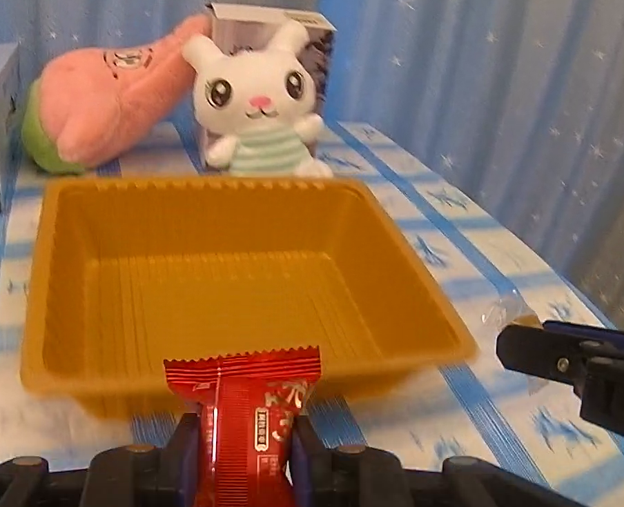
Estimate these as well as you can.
Of the red foil snack packet located at (x=245, y=452) and the small upright box located at (x=317, y=38), the lower depth value goes to the red foil snack packet.
The z-distance from the camera to the pink plush located at (x=117, y=93) is 50.3 centimetres.
From the lens, the white bunny plush located at (x=255, y=100) is about 48.2 centimetres away.
